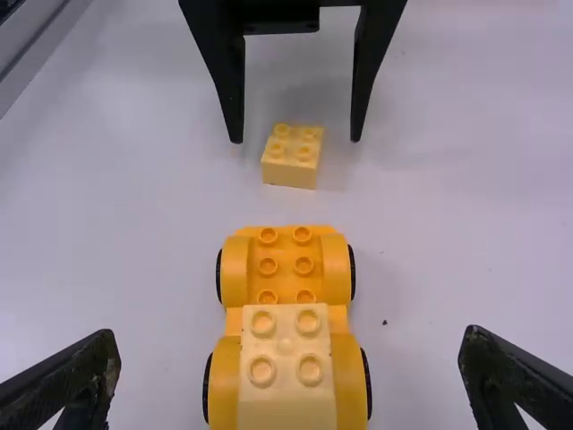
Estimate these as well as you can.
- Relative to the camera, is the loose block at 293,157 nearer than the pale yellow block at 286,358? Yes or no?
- no
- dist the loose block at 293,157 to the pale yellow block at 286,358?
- ~115 mm
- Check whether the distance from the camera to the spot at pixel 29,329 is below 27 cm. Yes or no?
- yes
